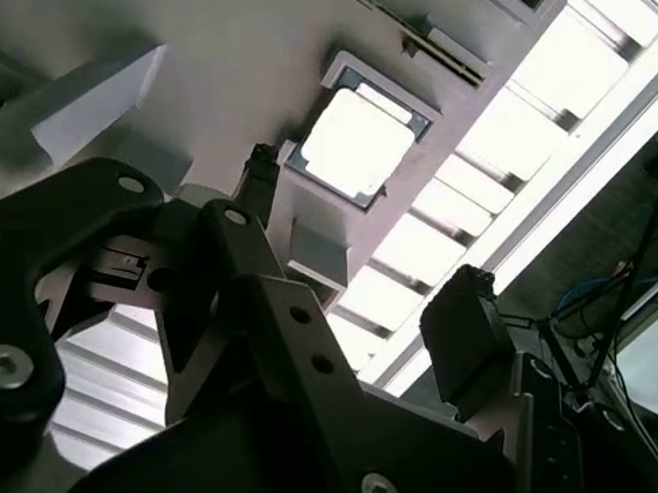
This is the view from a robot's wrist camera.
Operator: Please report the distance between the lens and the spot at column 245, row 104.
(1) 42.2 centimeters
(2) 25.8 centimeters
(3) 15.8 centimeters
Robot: 2
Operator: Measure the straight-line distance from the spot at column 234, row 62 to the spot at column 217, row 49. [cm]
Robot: 1.0 centimeters
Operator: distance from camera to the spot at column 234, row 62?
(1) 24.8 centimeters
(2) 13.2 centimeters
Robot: 1
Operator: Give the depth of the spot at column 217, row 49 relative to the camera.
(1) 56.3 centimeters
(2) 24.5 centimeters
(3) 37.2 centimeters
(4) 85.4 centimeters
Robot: 2
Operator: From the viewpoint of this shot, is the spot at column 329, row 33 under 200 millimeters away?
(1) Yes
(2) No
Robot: 2
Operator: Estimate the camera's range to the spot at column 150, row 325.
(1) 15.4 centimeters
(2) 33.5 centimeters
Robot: 2
